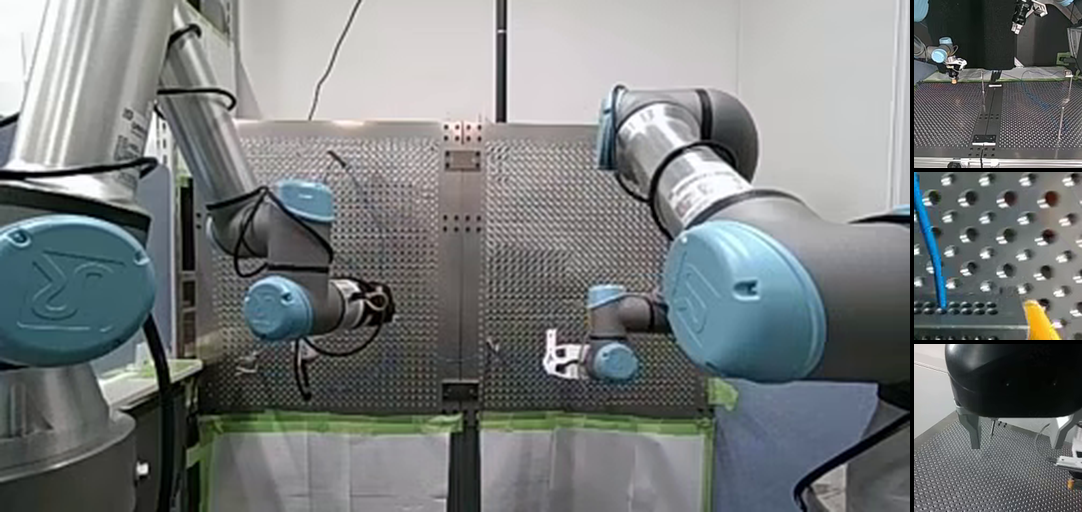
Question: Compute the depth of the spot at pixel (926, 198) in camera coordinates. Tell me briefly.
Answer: 21.4 centimetres.

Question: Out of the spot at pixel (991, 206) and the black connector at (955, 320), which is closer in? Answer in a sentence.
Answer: That's the black connector at (955, 320).

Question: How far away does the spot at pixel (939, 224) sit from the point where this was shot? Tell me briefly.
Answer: 21.8 centimetres from the camera.

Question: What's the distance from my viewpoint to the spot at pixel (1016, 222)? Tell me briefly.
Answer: Close to 21.2 centimetres.

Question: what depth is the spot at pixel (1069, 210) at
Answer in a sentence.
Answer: I'd estimate 20.6 centimetres.

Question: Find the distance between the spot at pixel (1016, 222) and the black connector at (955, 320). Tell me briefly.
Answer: About 10.7 centimetres, straight-line.

